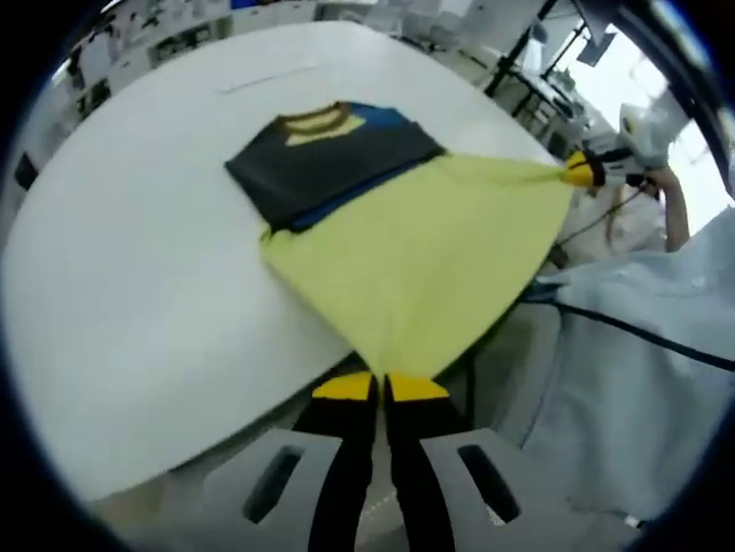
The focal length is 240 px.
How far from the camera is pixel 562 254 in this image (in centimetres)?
90.6

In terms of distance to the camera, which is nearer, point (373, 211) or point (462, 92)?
point (373, 211)

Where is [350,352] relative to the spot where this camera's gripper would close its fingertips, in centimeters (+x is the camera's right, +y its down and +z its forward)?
(-2.5, 3.4, 11.9)

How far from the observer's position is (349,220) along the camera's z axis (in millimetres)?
278

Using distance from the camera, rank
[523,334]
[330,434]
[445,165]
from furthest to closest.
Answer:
[445,165] > [523,334] > [330,434]

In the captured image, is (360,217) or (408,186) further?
(408,186)

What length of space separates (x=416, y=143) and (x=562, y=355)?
0.372m

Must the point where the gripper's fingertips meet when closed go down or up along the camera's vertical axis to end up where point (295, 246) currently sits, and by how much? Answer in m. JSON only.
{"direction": "up", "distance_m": 0.077}

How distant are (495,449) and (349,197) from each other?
11.69 inches

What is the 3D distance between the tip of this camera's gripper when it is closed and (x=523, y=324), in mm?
131

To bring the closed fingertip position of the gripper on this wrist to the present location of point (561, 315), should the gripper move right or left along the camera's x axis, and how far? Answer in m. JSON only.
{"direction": "right", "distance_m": 0.153}

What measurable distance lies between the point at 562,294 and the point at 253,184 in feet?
1.209

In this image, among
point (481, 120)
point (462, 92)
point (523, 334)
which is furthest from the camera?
point (462, 92)

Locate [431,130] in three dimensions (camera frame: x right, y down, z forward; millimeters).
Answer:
(107, -277, 419)

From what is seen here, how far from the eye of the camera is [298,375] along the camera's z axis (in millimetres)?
220

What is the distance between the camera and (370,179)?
1.037 ft

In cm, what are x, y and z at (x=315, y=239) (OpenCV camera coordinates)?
(-6.9, -3.4, 26.3)

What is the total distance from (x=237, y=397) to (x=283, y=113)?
44.2cm

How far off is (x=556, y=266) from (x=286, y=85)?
1.265m

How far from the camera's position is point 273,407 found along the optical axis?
0.200 metres

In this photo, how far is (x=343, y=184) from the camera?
0.997 feet

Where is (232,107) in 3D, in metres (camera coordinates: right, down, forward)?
(-0.284, -0.319, 0.335)

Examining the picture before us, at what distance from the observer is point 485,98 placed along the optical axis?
59.5 centimetres

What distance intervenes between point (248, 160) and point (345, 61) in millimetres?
471

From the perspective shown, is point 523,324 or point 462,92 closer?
point 523,324

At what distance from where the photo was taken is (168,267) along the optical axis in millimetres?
218

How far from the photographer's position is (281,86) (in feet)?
1.264
